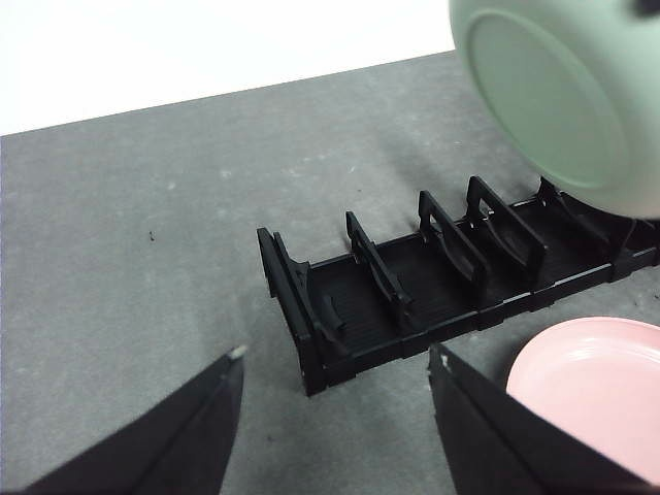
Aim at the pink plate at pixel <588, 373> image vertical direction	down
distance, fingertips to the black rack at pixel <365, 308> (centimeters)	29.8
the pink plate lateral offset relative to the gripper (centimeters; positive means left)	-19.4
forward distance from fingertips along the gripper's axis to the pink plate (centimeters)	20.5
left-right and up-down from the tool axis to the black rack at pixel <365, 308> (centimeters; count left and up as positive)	[-2.4, -12.7]
